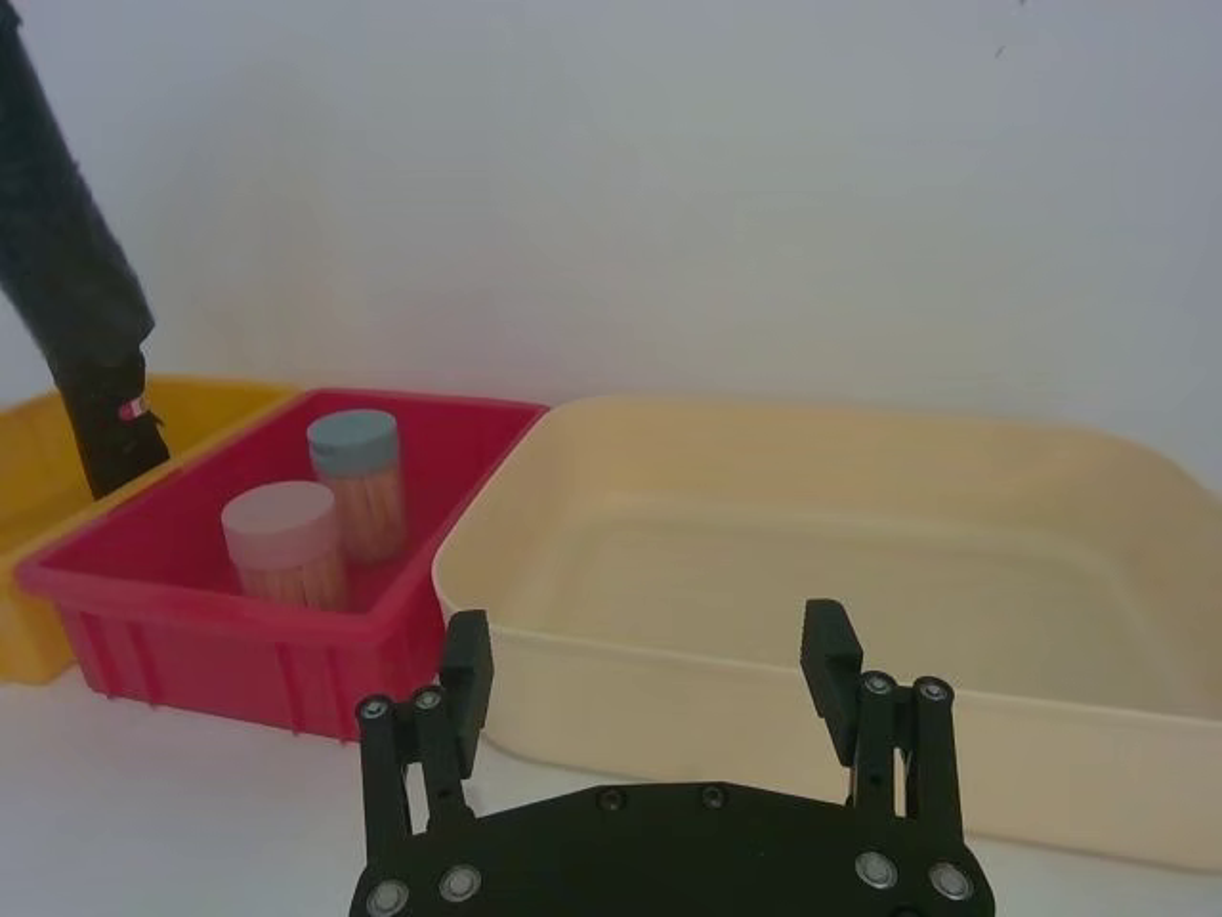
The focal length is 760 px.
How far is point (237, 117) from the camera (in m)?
0.518
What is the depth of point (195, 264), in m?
0.574
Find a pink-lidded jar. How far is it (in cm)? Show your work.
Pixel: (281, 526)
Endpoints: (230, 556), (339, 542)
Span in the image = sqrt((339 - 230)**2 + (556 - 542)**2) = 110 px
Physical span ~ 4.7 cm
Depth = focal length * physical span / span in the image = 760 * 4.7 / 110 = 32.5 cm
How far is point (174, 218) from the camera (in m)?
0.561
